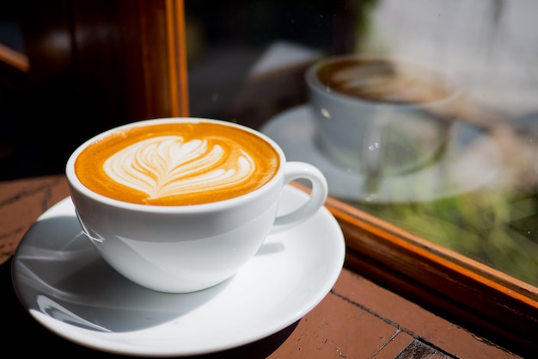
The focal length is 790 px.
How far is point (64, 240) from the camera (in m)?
0.409
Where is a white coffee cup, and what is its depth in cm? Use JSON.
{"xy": [194, 224], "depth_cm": 34.8}
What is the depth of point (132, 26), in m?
0.506
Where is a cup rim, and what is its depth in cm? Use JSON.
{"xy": [172, 208], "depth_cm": 34.6}
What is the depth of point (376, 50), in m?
0.490
